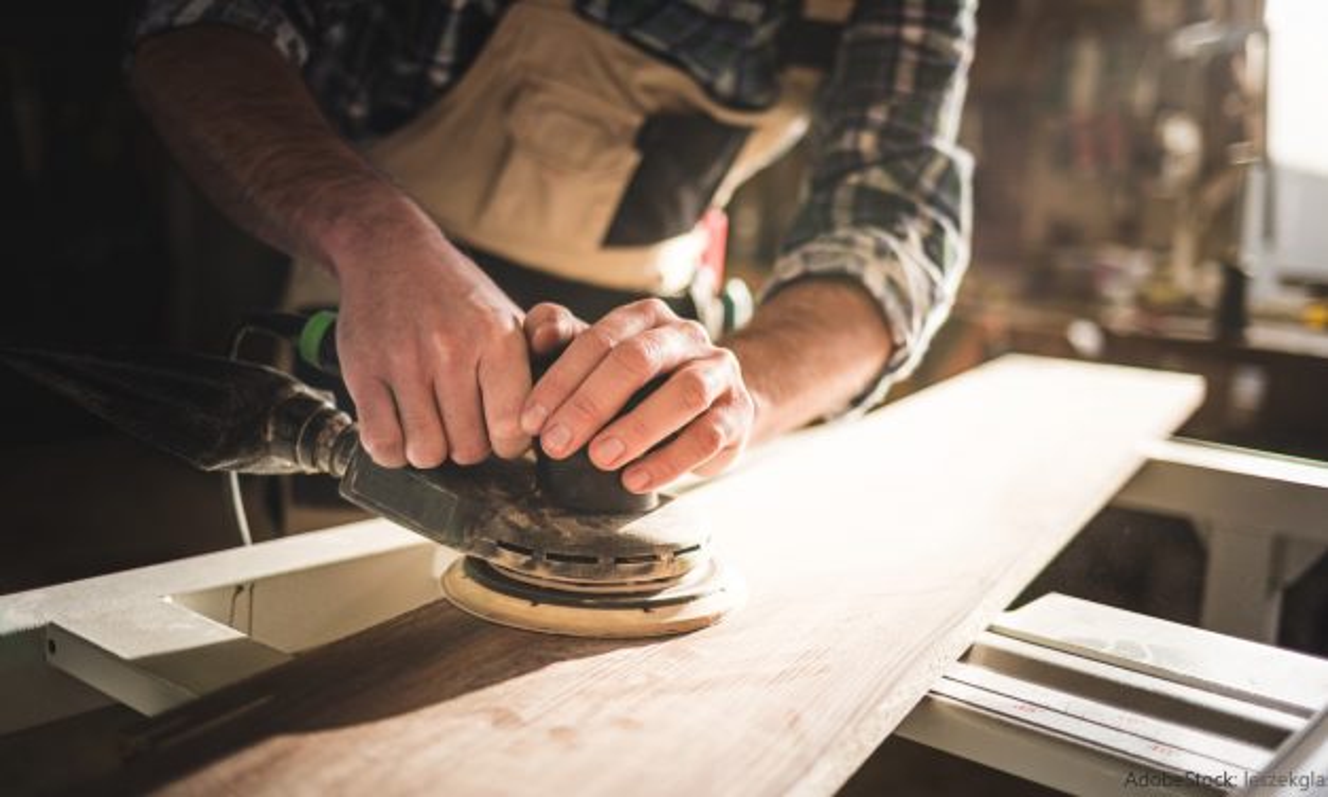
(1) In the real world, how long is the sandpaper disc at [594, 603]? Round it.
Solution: Approximately 0.15 m
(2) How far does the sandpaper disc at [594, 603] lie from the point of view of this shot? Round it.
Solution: Approximately 0.88 m
